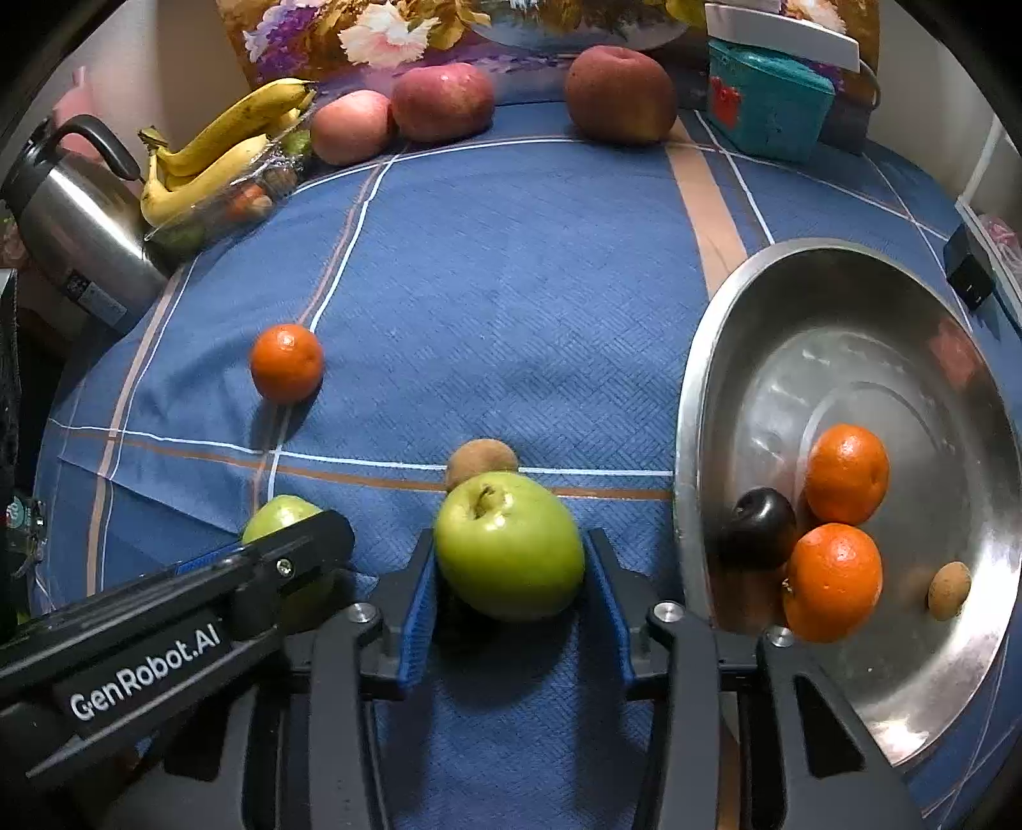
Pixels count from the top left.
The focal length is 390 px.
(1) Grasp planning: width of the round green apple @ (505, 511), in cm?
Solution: about 3.8 centimeters
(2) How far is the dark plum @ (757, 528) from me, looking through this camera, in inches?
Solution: about 4.0 inches
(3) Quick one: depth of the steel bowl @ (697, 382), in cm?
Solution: about 10.8 centimeters
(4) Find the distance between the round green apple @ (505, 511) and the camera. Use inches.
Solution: about 3.8 inches
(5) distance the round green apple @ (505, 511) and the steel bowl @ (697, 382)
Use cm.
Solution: about 6.8 centimeters
